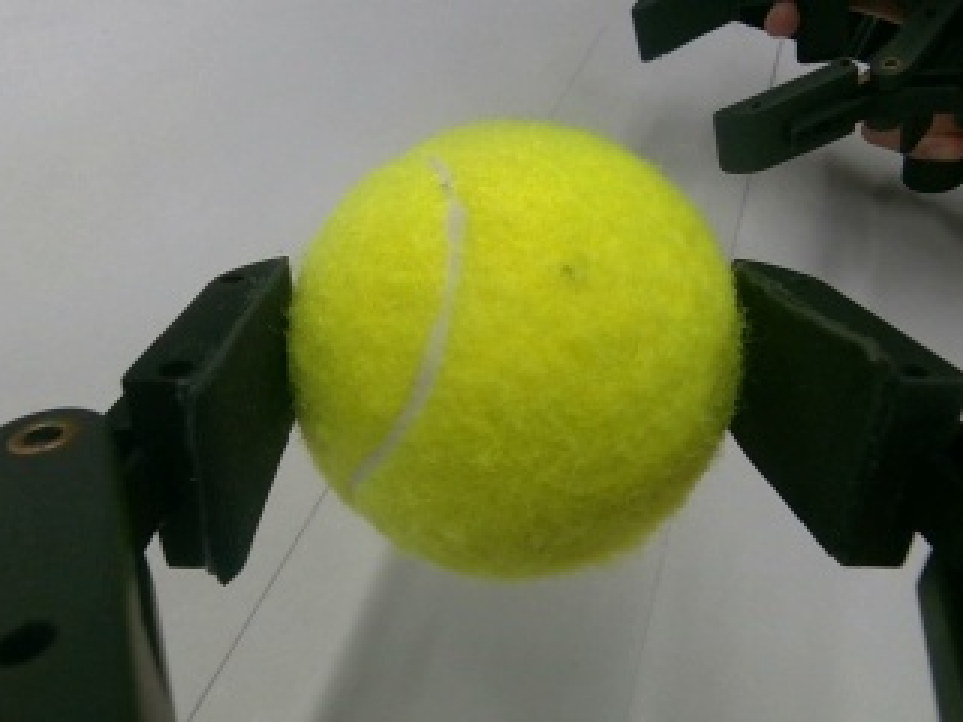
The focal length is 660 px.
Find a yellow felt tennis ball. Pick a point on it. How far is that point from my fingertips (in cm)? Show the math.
Where the fingertips would meet: pixel (495, 333), depth ≈ 10.8 cm
Yellow felt tennis ball: pixel (516, 323), depth ≈ 6.3 cm
Ahead = object depth - fingertip depth = 6.3 - 10.8 = -4.5 cm
Right of the fingertips ≈ 0.0 cm
Down from the fingertips ≈ 0.1 cm
Straight-line distance = sqrt(ahead^2 + right^2 + down^2) = sqrt((-4.5)^2 + 0.0^2 + 0.1^2) = 4.5 cm
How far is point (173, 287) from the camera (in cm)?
20.9
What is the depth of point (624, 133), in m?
0.30
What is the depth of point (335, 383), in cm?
7.3
